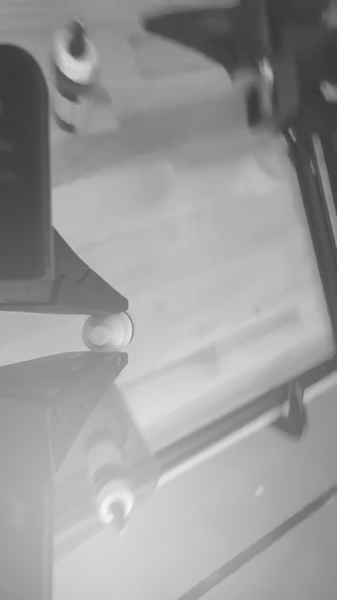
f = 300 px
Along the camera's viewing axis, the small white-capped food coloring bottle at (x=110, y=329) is 9.6 centimetres out.
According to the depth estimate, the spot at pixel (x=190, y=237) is 35.8 centimetres from the camera.
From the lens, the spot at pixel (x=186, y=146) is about 34.9 centimetres away.
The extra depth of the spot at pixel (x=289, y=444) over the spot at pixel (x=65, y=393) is 144.6 centimetres.
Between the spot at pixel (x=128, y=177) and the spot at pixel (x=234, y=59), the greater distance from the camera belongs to the spot at pixel (x=128, y=177).
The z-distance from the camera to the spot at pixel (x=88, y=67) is 22.1 centimetres.
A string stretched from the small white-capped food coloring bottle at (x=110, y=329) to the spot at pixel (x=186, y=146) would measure 32.0 centimetres.
